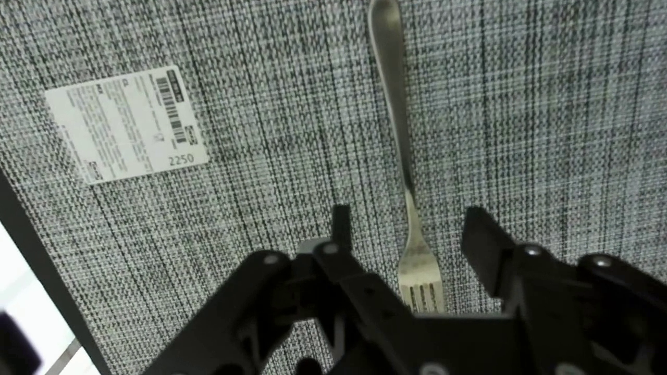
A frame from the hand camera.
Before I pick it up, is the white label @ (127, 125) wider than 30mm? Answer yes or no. yes
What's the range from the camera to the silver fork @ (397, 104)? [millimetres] 167mm
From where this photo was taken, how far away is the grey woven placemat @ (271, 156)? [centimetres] 17.5cm
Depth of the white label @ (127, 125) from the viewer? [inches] 6.6in
